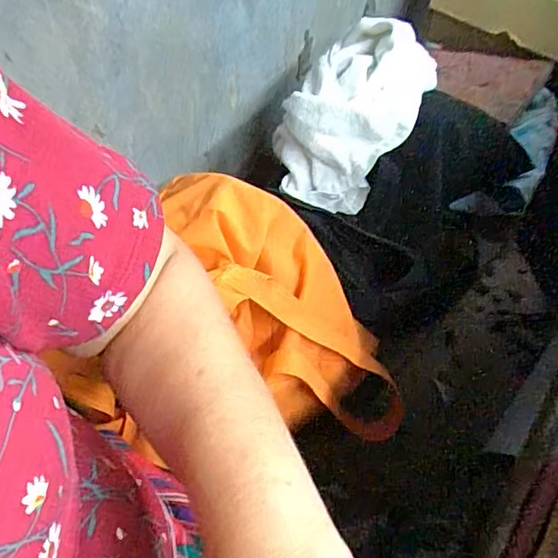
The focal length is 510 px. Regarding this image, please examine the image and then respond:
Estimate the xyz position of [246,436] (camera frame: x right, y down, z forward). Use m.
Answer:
(-0.014, 0.069, 0.224)

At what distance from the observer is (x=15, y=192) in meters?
0.182

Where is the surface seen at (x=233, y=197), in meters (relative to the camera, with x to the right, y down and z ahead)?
(-0.041, -0.075, 0.466)

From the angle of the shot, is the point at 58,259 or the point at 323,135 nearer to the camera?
the point at 58,259

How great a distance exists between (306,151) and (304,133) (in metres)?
0.021

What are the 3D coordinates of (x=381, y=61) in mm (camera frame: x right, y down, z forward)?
(117, -248, 582)

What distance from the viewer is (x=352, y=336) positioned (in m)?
0.480

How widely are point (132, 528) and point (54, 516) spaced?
0.327ft

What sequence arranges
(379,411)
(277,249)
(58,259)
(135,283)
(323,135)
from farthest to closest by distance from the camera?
(323,135) → (379,411) → (277,249) → (135,283) → (58,259)

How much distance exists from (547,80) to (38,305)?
0.778 m

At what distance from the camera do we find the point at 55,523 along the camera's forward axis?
0.201 m

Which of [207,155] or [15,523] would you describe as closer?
[15,523]

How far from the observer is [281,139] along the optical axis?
0.638 meters

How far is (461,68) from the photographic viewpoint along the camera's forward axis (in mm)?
875

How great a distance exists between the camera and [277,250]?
0.450 metres

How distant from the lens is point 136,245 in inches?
9.74

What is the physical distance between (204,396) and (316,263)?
249 mm

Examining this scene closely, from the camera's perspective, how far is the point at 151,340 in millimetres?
261

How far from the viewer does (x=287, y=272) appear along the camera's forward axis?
0.444 metres

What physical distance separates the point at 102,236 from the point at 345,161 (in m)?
0.397

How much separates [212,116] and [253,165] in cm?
7.8

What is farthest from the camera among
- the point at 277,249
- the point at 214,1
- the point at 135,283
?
the point at 214,1

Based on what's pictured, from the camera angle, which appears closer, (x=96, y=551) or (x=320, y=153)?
(x=96, y=551)
